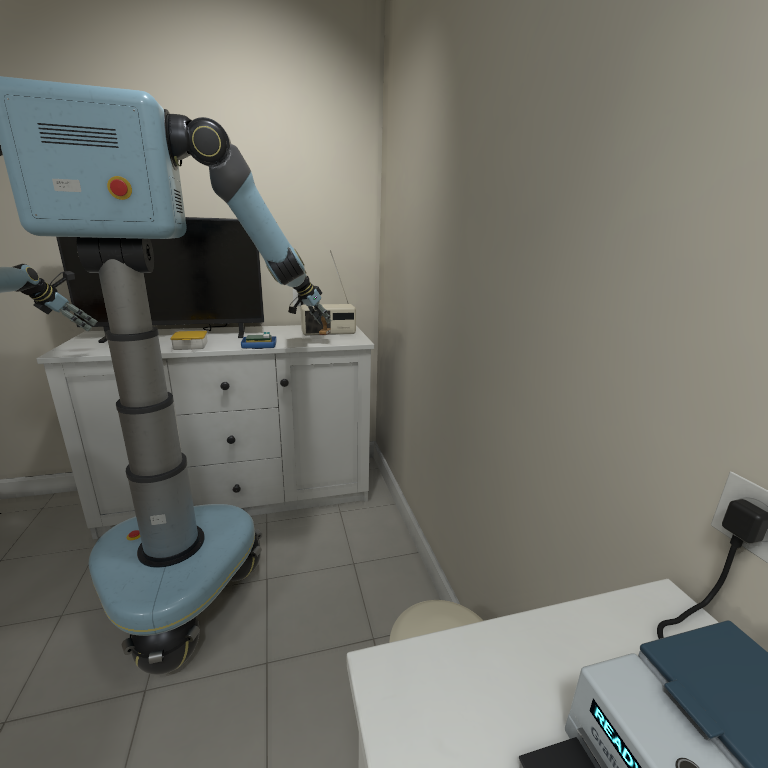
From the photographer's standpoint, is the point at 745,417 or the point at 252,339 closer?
the point at 745,417

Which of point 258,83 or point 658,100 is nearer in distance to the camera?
point 658,100

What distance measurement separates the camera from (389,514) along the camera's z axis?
6.340ft

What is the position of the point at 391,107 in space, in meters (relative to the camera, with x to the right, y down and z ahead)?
(0.031, -1.149, 1.714)

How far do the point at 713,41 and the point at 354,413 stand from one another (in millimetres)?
1532

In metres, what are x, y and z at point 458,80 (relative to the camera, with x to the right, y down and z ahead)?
(0.204, -0.832, 1.131)

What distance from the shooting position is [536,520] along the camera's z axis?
91.2 centimetres

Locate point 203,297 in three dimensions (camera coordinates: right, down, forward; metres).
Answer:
(-0.755, -0.362, 1.726)

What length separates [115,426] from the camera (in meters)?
1.58

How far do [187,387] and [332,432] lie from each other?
61.6 cm

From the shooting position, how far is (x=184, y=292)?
170.1 cm

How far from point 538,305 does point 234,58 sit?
1652 mm

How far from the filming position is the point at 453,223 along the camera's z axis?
3.998ft

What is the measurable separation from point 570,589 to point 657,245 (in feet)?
2.12

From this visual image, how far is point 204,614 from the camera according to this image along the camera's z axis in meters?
1.41

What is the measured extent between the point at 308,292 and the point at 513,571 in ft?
3.75

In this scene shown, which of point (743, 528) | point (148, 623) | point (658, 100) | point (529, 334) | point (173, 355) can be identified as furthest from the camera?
point (173, 355)

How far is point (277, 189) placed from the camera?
72.20 inches

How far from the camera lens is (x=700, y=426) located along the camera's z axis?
0.54 m

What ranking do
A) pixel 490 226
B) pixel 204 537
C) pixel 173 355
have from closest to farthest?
pixel 490 226 → pixel 204 537 → pixel 173 355

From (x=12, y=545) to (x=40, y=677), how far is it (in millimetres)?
738

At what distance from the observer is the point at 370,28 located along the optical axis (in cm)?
172.2

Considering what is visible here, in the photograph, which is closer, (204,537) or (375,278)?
(204,537)
